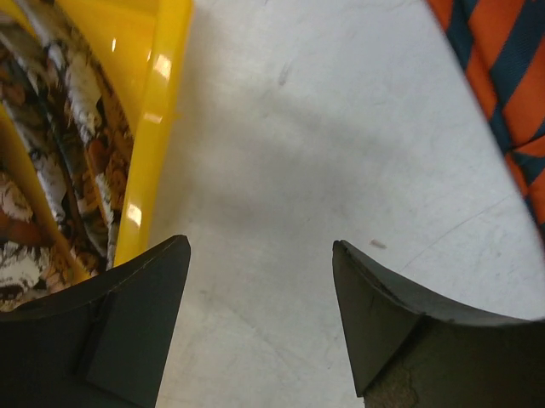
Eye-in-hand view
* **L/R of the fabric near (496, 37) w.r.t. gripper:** right
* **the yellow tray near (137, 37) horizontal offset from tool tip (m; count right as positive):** -0.071
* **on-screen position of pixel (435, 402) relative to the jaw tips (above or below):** below
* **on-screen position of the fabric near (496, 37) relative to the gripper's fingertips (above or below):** above
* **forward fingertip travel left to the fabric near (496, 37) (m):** 0.117
